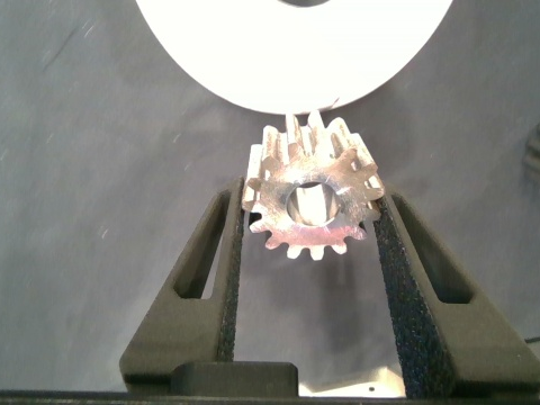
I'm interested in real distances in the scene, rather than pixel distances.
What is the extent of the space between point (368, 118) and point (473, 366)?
0.142 metres

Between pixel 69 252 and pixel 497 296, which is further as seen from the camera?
pixel 497 296

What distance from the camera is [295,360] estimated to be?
27.3 centimetres

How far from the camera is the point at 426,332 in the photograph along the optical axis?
0.076m

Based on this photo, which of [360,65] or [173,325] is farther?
[360,65]

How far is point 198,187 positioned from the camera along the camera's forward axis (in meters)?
0.194

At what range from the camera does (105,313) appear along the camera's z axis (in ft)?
0.755

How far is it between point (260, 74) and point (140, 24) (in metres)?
0.055

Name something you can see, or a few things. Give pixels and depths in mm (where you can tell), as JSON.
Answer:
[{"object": "white round plate", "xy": [294, 56], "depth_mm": 158}, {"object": "smaller gear", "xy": [309, 201]}]

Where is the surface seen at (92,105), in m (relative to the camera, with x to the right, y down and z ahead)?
(-0.082, -0.045, 0.169)

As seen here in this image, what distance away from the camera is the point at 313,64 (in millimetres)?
160

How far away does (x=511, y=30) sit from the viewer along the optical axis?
0.171 m

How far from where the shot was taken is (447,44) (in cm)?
17.1

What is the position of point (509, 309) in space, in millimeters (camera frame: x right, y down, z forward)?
(182, 82, 272)

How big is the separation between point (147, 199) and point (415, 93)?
5.85 inches

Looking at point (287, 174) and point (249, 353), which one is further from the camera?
point (249, 353)

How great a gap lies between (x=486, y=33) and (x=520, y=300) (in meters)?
0.202

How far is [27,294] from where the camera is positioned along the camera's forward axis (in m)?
0.217
